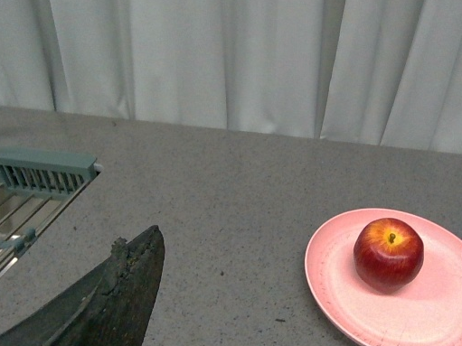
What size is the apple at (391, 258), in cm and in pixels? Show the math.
Actual size ≈ 7.7 cm
Endpoints: (362, 229), (413, 279)
Size in the image = √((413 − 362)² + (279 − 229)²) = 71 px
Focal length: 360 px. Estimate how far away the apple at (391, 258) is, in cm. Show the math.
Depth = focal length × actual size / size in the image = 360 × 7.7 / 71 = 39.0 cm
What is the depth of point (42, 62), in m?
0.770
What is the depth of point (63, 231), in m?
0.502
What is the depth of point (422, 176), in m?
0.663
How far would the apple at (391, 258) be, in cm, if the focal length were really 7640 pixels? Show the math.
Depth = focal length × actual size / size in the image = 7640 × 7.7 / 71 = 828.6 cm
